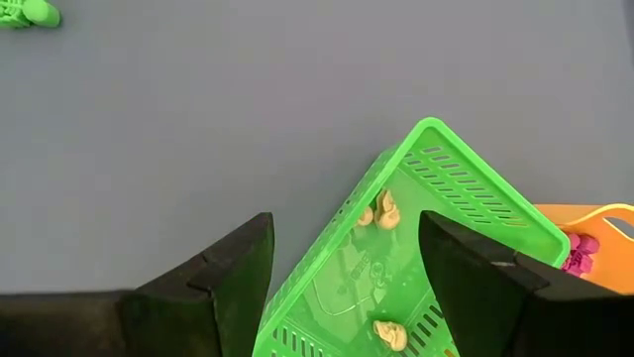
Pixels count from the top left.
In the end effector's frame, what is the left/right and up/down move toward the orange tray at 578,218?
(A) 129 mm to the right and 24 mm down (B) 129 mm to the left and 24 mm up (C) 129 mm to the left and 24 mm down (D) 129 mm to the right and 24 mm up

(A)

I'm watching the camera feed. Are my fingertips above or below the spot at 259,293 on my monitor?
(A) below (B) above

(B)

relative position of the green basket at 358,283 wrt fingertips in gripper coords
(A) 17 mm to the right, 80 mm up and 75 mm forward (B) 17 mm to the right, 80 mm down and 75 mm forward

(B)

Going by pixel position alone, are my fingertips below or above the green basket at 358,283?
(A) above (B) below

(A)

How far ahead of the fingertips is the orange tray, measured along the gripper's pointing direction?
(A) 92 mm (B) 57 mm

(B)

